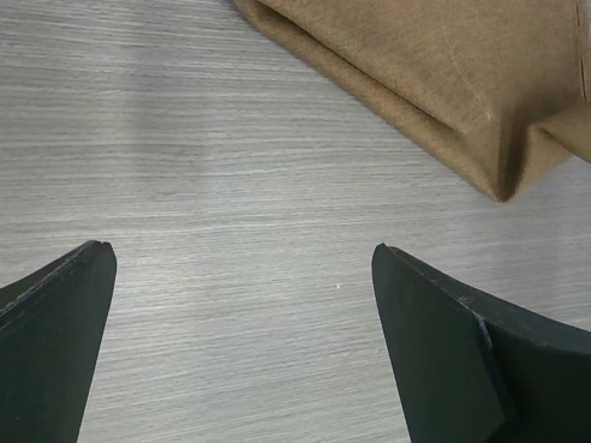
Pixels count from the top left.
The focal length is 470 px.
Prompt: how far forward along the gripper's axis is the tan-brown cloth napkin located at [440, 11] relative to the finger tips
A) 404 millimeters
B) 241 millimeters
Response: B)

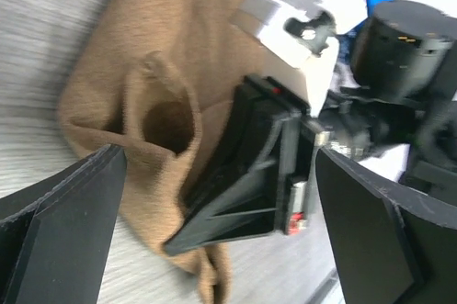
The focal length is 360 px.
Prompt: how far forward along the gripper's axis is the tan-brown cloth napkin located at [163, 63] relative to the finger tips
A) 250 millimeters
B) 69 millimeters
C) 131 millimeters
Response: B)

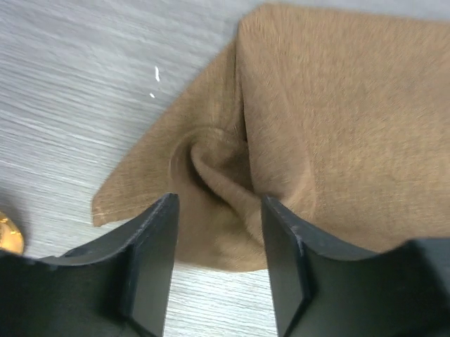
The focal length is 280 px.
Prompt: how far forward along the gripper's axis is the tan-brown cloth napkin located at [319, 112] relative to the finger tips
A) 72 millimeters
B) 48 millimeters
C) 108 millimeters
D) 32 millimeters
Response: C)

